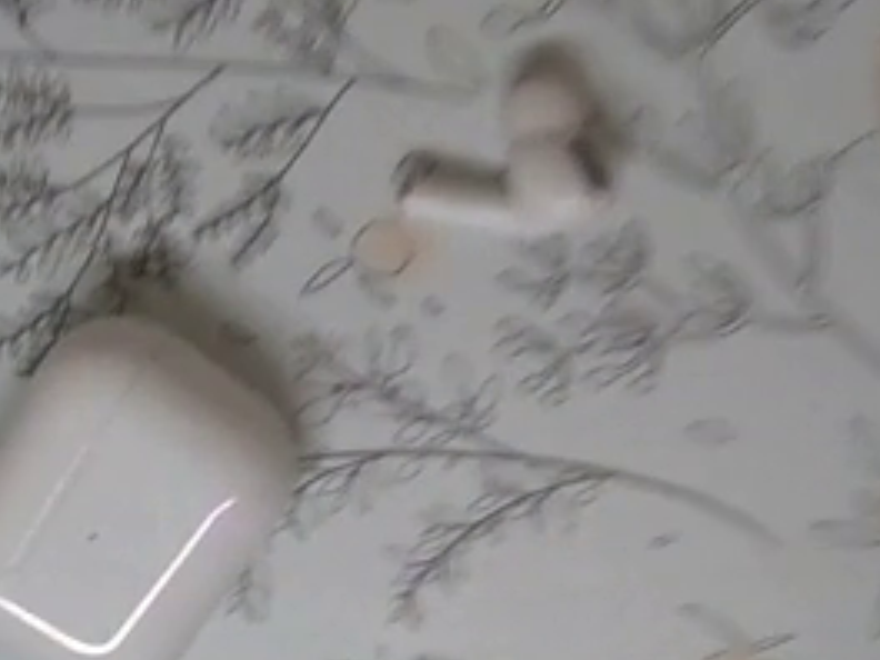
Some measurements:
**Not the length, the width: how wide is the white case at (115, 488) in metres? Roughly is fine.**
0.04 meters.

